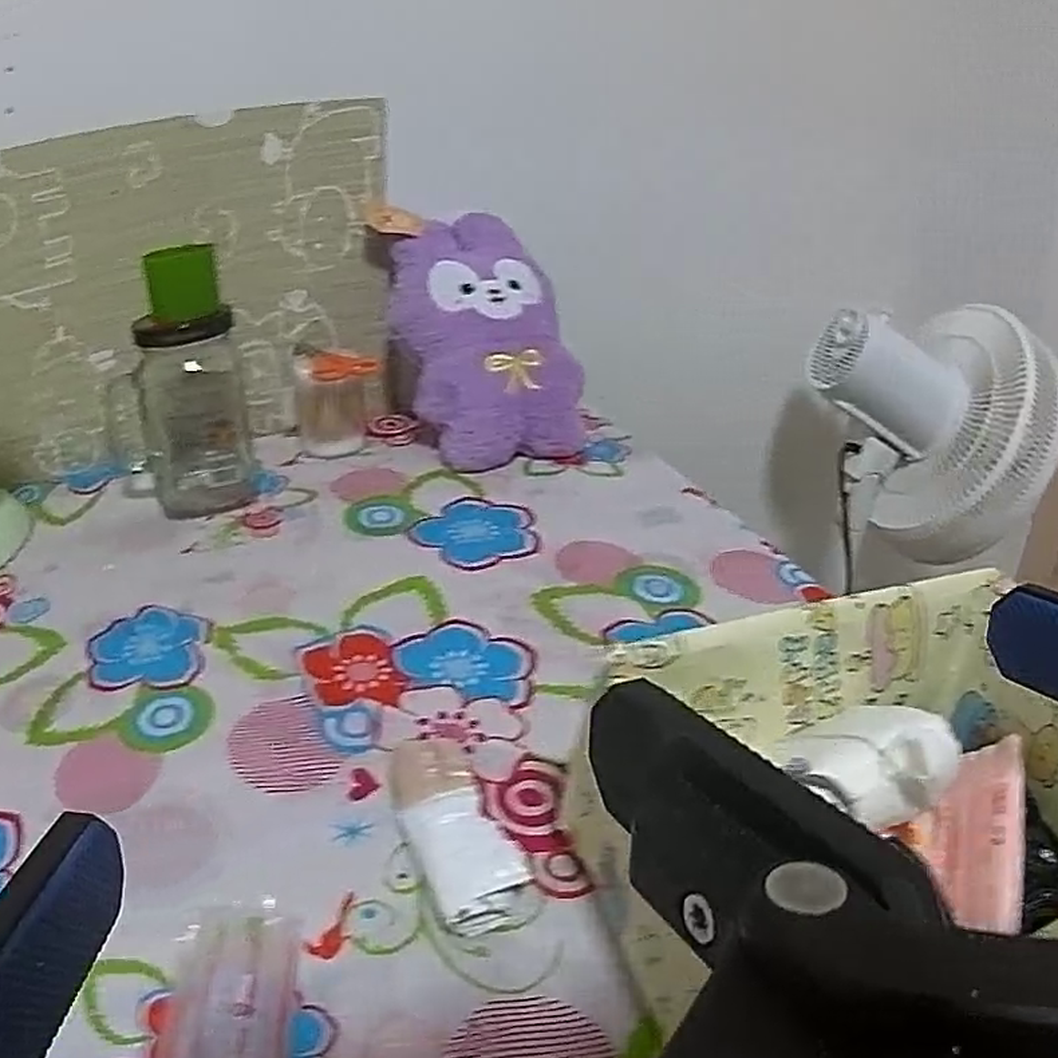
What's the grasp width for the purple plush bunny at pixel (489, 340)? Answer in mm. ~116 mm
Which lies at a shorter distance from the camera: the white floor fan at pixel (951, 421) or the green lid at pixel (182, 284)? the green lid
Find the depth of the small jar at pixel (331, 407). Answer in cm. ~62.9 cm
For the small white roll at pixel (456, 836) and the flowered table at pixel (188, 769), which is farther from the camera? the flowered table
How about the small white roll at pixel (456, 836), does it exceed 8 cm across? no
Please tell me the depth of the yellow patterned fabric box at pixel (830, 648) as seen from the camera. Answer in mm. ~279 mm
